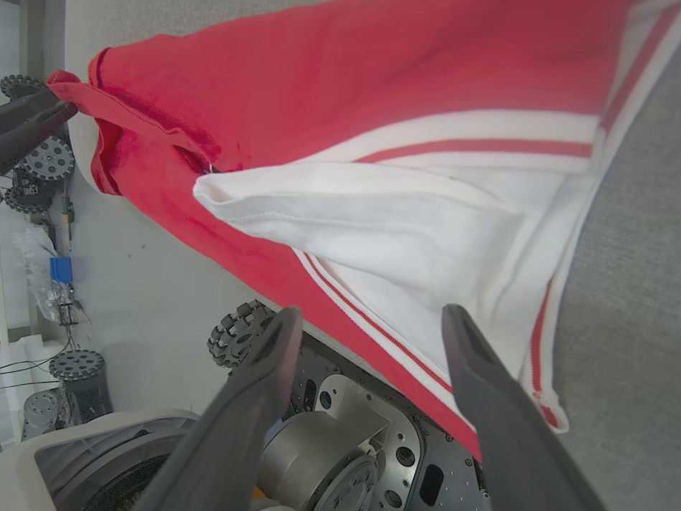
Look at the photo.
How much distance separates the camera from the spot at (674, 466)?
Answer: Estimated at 3.5 inches.
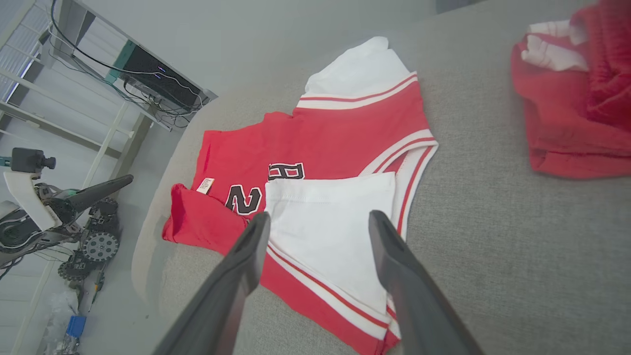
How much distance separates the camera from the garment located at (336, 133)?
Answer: Estimated at 10.9 inches.
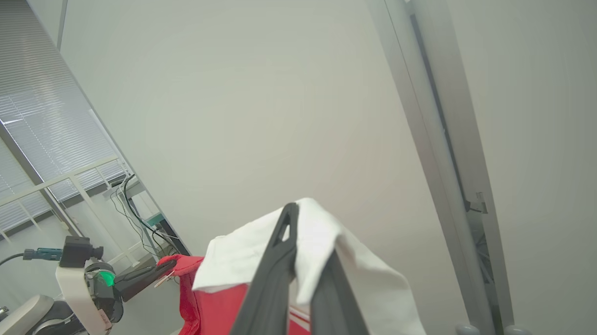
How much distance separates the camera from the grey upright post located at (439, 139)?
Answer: Estimated at 11.4 inches.
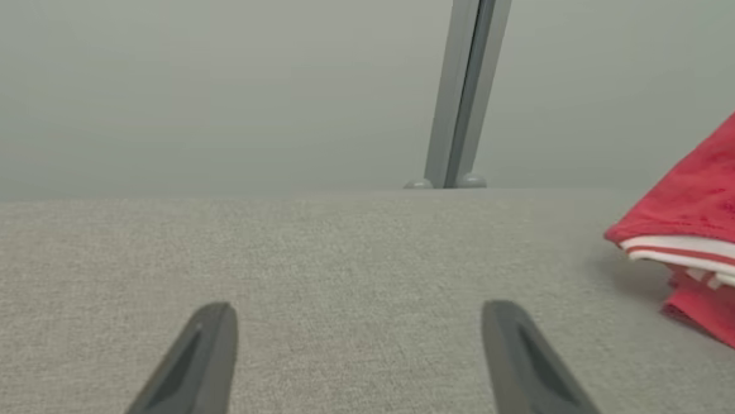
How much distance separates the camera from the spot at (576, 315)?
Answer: Estimated at 10.8 inches.
